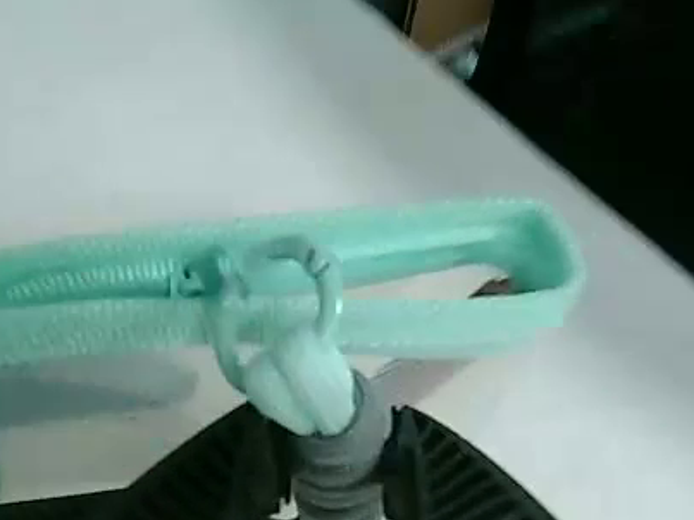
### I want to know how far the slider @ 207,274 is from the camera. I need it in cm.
Roughly 13.2 cm

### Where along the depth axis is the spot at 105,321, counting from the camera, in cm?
Roughly 12.8 cm

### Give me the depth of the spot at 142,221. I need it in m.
Roughly 0.397 m

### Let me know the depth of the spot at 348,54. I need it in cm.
Roughly 52.3 cm

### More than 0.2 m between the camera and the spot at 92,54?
Yes

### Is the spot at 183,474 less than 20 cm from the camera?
Yes

